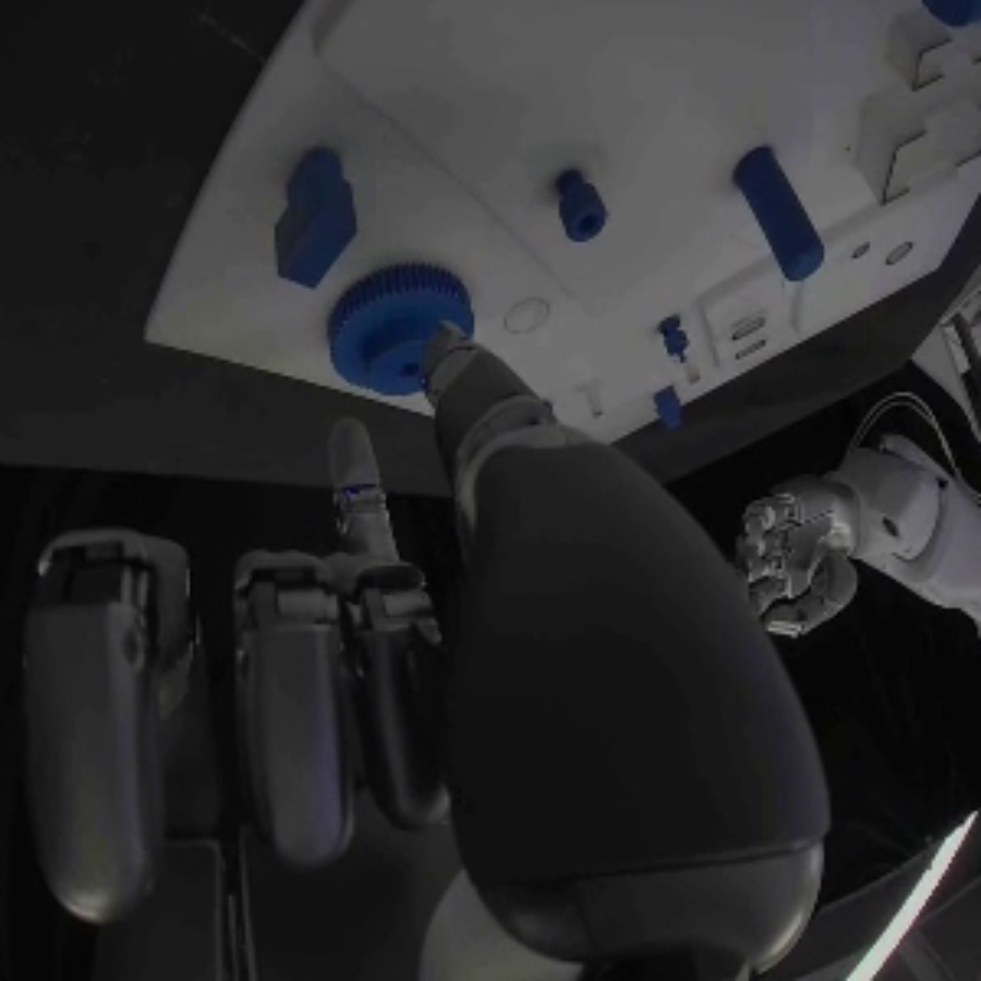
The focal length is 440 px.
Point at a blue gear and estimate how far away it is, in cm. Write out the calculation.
Location: (377, 331)
Endpoints: (344, 377), (449, 273)
Size in pixels = √((449 − 344)² + (377 − 273)²) = 148 px
True size ≈ 5.4 cm
Distance = focal length × true size ÷ size in pixels = 440 × 5.4 ÷ 148 = 16.1 cm
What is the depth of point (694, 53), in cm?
8.3
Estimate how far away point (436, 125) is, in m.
0.094
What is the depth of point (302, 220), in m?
0.097
